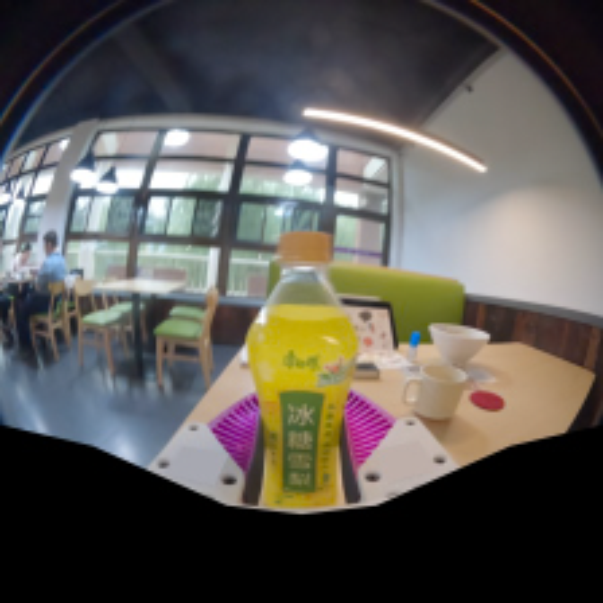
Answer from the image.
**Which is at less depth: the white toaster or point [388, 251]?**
I don't see any white toaster in this image.

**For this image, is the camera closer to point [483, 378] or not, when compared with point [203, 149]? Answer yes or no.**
Yes.

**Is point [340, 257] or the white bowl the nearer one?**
The white bowl.

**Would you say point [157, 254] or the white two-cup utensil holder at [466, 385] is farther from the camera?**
This image doesn't seem to have a white two-cup utensil holder in it.

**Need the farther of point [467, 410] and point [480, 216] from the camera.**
Point [480, 216].

